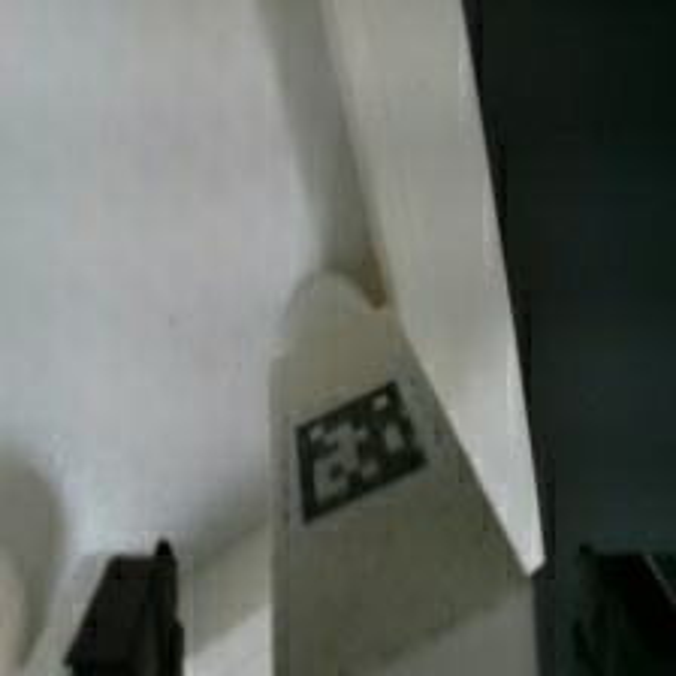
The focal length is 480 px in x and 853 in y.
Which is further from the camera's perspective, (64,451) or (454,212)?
(64,451)

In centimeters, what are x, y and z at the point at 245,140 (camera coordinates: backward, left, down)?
(-12.9, 2.6, -2.9)

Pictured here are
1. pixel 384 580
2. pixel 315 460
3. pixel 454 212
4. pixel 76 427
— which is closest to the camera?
pixel 384 580

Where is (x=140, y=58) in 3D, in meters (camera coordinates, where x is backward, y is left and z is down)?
(-0.122, 0.052, -0.039)

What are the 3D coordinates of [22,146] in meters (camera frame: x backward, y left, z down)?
(-0.122, 0.082, -0.027)

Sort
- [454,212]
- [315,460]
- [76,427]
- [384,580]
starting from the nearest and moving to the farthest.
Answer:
[384,580] → [315,460] → [454,212] → [76,427]

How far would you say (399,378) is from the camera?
0.304ft

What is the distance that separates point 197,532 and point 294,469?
72 millimetres

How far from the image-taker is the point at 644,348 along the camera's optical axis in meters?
0.160

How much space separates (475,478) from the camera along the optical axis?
7.0 cm

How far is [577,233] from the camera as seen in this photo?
15.0 cm

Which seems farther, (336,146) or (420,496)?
(336,146)

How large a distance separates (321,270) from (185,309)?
0.039 metres

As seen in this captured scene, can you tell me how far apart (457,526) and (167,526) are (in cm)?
10.5

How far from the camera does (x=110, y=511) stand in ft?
0.461

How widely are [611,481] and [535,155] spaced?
73 mm

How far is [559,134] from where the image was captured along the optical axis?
0.144 meters

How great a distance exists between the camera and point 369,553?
6.8 cm

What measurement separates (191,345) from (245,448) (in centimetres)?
2.3

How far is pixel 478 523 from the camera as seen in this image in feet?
0.212

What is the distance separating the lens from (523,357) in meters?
0.154

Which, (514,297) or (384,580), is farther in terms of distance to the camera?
(514,297)
